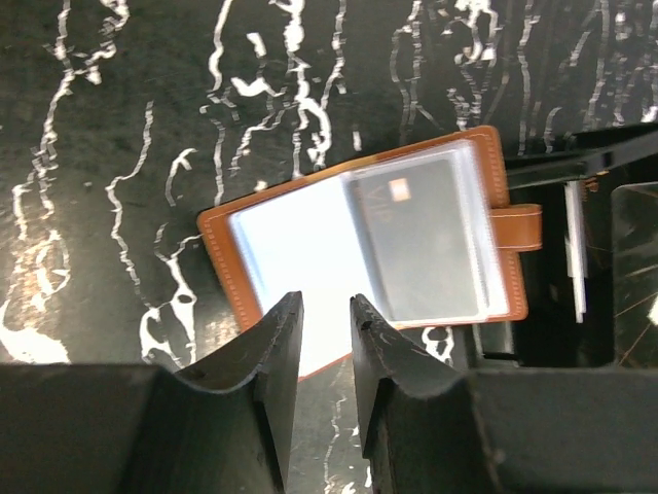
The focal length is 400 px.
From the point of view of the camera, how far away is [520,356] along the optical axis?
0.229 metres

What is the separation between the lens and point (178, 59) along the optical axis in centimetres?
17.9

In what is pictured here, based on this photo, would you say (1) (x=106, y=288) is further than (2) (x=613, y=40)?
No

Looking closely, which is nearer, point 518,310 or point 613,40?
point 518,310

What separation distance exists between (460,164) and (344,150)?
0.203ft

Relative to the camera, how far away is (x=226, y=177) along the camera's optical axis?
7.63 inches

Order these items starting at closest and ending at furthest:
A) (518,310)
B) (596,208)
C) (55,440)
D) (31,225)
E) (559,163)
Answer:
(55,440)
(31,225)
(559,163)
(518,310)
(596,208)

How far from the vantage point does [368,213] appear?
0.698 feet

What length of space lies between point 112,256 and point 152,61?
0.289 ft

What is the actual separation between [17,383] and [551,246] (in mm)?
267

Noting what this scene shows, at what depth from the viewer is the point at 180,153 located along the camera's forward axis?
0.184m

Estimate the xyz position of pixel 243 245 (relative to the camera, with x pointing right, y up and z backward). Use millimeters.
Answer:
(-41, 3, -190)

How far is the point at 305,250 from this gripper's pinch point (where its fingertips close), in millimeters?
59

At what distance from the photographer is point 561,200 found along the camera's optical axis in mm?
230

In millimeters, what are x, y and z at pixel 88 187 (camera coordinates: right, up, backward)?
(-104, 27, -171)

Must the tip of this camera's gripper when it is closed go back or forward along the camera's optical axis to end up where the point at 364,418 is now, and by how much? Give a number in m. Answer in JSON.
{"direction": "back", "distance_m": 0.051}

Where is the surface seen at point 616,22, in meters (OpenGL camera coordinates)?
(0.209, 0.167, -0.290)

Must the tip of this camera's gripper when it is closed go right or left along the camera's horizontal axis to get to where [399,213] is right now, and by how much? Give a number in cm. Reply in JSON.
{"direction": "right", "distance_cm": 3.7}

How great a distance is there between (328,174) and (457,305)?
3.87 inches

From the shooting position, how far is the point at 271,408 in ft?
0.245

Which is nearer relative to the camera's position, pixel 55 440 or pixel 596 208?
pixel 55 440

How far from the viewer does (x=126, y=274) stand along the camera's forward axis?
7.15 inches

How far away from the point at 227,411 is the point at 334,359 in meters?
0.179

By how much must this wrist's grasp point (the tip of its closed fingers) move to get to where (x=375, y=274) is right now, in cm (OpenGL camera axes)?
(2.7, 0.6, -7.0)

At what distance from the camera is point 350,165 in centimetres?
21.4

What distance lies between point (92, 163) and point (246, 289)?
0.087m

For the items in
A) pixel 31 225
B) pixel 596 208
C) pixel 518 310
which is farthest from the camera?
pixel 596 208
